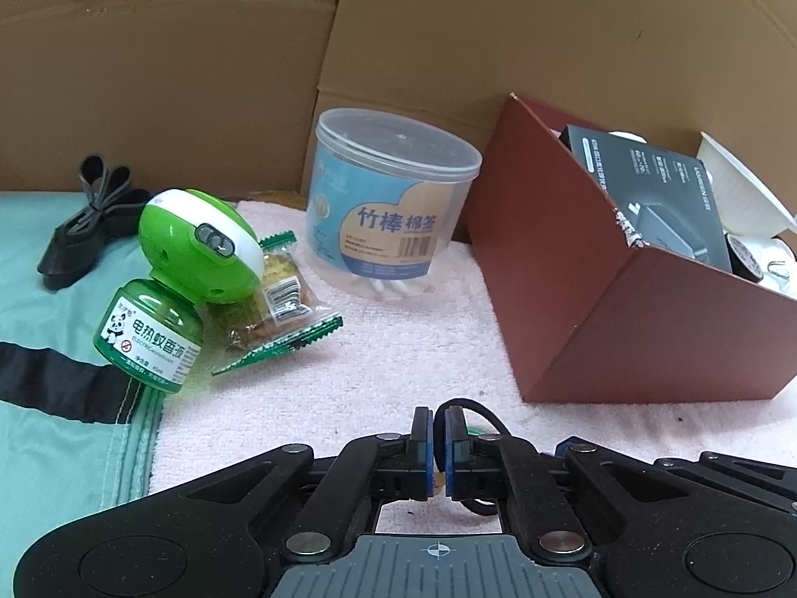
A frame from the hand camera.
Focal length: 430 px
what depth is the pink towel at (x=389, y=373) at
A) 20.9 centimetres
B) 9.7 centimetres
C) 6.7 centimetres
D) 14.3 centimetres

A)

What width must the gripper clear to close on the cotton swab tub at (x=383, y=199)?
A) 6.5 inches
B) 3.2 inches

B)

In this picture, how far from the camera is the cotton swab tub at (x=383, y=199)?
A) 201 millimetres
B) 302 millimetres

A)

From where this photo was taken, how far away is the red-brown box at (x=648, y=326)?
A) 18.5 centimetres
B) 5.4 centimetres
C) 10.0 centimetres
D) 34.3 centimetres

A)

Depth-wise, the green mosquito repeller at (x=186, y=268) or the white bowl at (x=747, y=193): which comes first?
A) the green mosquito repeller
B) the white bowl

A)

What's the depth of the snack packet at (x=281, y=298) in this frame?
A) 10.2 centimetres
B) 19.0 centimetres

B)

